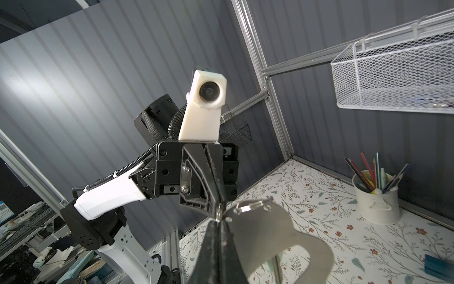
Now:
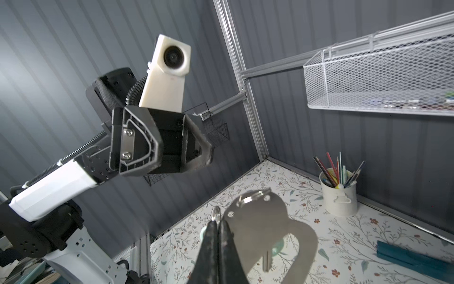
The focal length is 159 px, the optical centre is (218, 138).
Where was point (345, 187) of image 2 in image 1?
[384, 192]
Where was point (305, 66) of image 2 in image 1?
[333, 63]
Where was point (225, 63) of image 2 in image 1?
[246, 63]
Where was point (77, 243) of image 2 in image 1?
[122, 239]
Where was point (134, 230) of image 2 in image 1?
[164, 226]
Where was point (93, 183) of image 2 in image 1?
moved
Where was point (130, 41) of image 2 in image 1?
[154, 51]
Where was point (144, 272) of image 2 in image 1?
[175, 267]
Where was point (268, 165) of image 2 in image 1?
[294, 164]
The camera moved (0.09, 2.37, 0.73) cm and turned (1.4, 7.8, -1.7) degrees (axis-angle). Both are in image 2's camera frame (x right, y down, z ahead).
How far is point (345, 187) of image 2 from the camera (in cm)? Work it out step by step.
In image 1: (384, 192)
Lens distortion: small
Without the rotation = (384, 192) rotated by (-1.4, -7.8, 1.7) degrees = (344, 194)
Disparity in y = 194 - 187 = 7 px, too small to triangulate
Depth ≈ 47.5 cm
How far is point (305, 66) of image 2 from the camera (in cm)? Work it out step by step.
In image 1: (333, 63)
Lens distortion: small, but non-square pixels can throw off triangulation
Depth ≈ 40.3 cm
